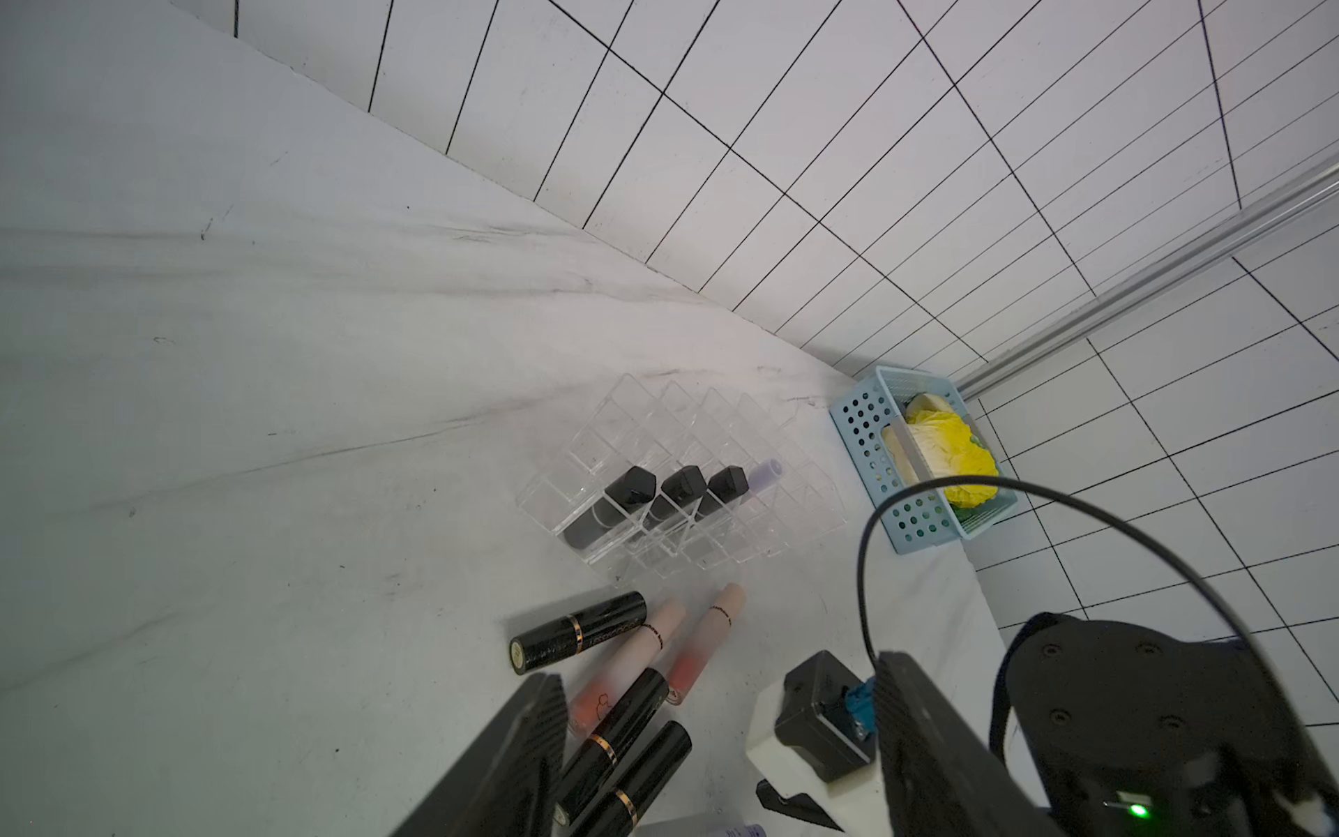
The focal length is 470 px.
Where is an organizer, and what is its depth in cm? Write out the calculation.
Position in the image: (667, 431)
Endpoints: (592, 415), (754, 557)
Apparent size = √((754 - 592)² + (557 - 415)²) = 215 px
True size ≈ 17.4 cm
Distance from the camera = focal length · true size / apparent size = 470 · 17.4 / 215 = 38.0 cm
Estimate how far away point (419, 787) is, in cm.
20.1
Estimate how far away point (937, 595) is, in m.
0.57
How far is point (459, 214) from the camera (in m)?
0.36
